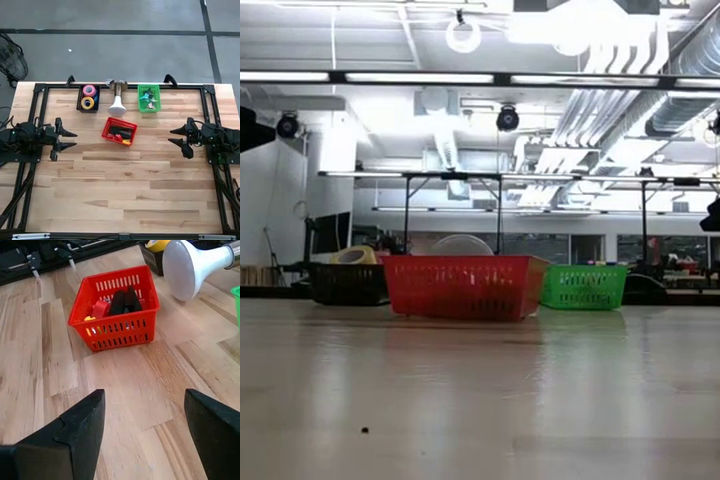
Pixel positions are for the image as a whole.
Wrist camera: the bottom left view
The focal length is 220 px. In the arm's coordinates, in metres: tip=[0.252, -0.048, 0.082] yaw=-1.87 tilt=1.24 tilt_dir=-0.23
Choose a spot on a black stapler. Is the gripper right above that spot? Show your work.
Black stapler: at (125, 303)
Where the gripper would land: (165, 477)
Error right in the image ≈ -0.027 m
Error up in the image ≈ 0.246 m
Image right, in the arm's axes = (cos(yaw), sin(yaw)) = (cos(-1.87), sin(-1.87)) = (-0.295, -0.956)
Image up, in the arm's axes = (-sin(yaw), cos(yaw)) = (0.956, -0.295)
Move = error right × image right + error up × image up = -0.027 × (-0.295, -0.956) + 0.246 × (0.956, -0.295) = (0.243, -0.047) m
New position = tip + move = (0.252, -0.048) + (0.243, -0.047) = (0.495, -0.095) m
Length of the move = √(0.243² + (-0.047)²) = 0.248 m
Lined up (within 0.02 m)? 0.248 ≥ 0.02, so no
